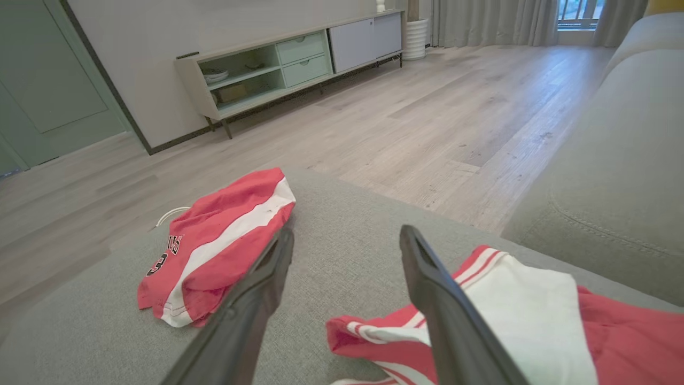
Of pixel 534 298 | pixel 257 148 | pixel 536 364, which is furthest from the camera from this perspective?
pixel 257 148

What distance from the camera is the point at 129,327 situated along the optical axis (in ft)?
0.872

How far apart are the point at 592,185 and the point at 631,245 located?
0.096 m

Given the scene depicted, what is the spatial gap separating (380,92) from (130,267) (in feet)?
6.976

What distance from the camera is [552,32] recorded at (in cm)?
244.7

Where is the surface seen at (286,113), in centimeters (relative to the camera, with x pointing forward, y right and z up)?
(205.8, -44.4, 79.1)

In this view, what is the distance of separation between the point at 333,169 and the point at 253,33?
148.0 cm

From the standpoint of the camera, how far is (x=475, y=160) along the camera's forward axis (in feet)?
3.602

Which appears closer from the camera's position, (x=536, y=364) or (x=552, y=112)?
(x=536, y=364)

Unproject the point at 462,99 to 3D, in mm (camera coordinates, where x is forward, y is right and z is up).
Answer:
(1692, 775, 744)

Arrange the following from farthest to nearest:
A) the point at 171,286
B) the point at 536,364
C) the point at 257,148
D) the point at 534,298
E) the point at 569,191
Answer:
the point at 257,148, the point at 569,191, the point at 171,286, the point at 534,298, the point at 536,364

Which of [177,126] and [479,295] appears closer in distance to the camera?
[479,295]

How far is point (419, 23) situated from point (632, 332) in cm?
319.9

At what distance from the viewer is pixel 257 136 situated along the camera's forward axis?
68.84 inches

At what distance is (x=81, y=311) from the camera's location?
11.98 inches

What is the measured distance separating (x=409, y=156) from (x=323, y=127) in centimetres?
70.6

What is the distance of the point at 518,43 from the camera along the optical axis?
8.834 feet

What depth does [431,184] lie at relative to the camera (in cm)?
102.1

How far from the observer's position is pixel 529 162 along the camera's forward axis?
1028mm

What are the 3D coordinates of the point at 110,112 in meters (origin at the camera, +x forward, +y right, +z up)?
(2.239, -2.045, 0.893)

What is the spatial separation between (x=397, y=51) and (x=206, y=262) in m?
2.859

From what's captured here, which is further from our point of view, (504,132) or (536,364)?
(504,132)

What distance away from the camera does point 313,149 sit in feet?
4.750
